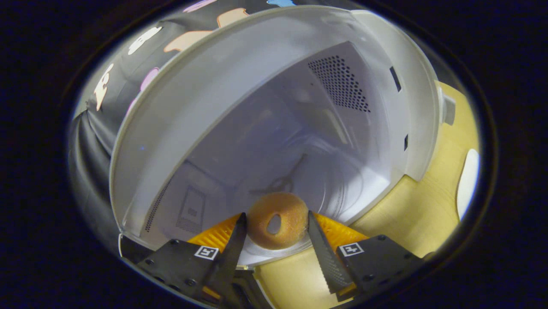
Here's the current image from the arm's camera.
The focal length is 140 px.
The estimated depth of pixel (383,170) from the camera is 127 mm.
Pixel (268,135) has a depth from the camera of 305 mm.
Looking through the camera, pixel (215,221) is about 220 mm away.
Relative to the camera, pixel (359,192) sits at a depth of 149 mm.
